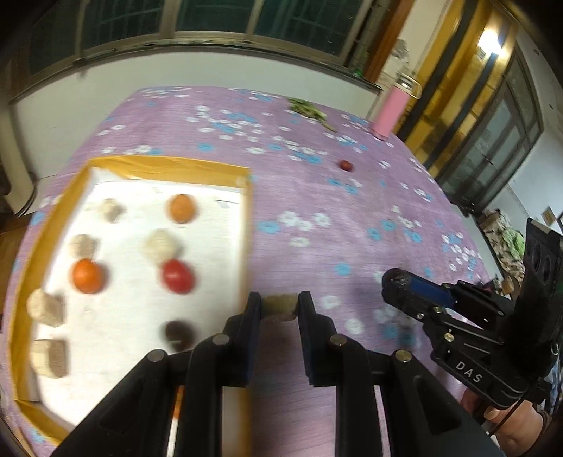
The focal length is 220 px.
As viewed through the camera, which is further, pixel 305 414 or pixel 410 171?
pixel 410 171

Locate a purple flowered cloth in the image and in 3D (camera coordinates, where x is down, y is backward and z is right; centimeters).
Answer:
[316, 196], at (-6.4, -30.1, 5.5)

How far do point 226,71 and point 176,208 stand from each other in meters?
1.135

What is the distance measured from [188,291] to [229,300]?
3.8cm

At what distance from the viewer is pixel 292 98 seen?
20.97 inches

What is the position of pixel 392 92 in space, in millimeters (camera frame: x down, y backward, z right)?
(-430, -448, 332)

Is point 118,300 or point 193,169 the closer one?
point 118,300

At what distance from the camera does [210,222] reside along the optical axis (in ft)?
0.750

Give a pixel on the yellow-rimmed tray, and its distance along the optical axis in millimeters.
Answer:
(169, 164), 222 millimeters

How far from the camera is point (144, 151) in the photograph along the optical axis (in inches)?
10.69

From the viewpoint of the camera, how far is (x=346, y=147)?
17.29 inches

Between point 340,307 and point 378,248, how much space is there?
11.6cm

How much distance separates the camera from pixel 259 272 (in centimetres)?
21.0

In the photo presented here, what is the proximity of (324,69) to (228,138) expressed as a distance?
108.6 centimetres

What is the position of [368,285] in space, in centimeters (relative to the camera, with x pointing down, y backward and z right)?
(5.1, -23.7, 10.7)

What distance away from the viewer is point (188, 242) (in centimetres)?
20.8

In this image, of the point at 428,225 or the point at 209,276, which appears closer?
the point at 209,276

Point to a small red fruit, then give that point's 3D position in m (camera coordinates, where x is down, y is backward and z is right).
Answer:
(346, 165), at (-0.141, -0.364, 0.125)

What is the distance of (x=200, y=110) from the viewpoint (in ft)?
1.223

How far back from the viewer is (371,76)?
968 millimetres
